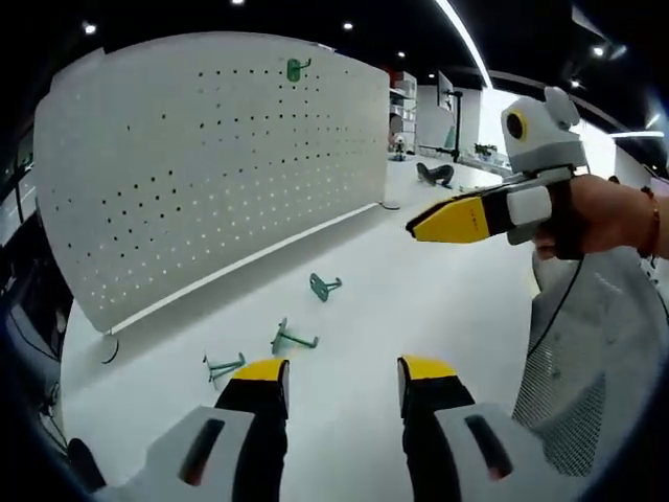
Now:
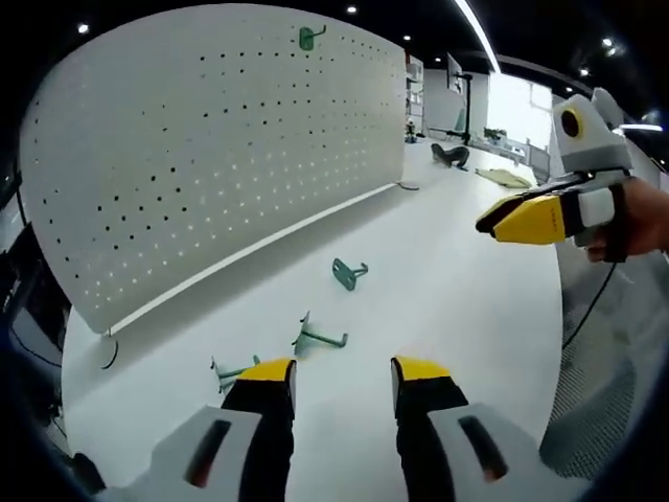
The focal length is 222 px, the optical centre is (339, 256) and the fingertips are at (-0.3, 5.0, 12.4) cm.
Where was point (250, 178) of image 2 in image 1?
[240, 202]
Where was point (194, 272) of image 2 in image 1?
[190, 282]
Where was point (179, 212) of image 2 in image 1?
[178, 228]
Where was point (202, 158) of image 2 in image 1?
[199, 182]
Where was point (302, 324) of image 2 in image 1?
[279, 327]
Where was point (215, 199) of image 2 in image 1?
[210, 218]
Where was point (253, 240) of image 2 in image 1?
[242, 255]
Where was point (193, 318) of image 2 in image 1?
[188, 321]
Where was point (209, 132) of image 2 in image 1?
[205, 157]
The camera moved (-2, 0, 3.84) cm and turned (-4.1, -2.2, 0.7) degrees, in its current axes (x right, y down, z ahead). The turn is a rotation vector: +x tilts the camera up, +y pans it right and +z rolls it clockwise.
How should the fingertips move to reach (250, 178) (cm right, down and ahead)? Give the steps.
In image 1: (240, 202)
Lens distortion: small
Without the rotation = (240, 202) rotated by (4.1, 2.2, -0.7) degrees = (247, 187)
Parallax in y = 187 - 178 = 9 px, too small to triangulate
Depth by eye: about 26.4 cm
Right of the camera: about -11.9 cm
Down from the camera: about -10.4 cm
From the fingertips = (right, down, depth) - fingertips = (-11.9, -10.4, 26.4) - (-0.3, 5.0, 12.4) = (-11.6, -15.4, 14.0) cm
Would closing now pinch that exact spot? no
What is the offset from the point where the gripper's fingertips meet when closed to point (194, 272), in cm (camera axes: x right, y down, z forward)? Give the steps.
In image 1: (190, 282)
Lens distortion: too large to triangulate
Depth by eye: about 25.5 cm
Right of the camera: about -19.8 cm
Down from the camera: about 2.2 cm
From the fingertips = (right, down, depth) - fingertips = (-19.8, 2.2, 25.5) - (-0.3, 5.0, 12.4) = (-19.5, -2.8, 13.1) cm
Would closing now pinch that exact spot? no
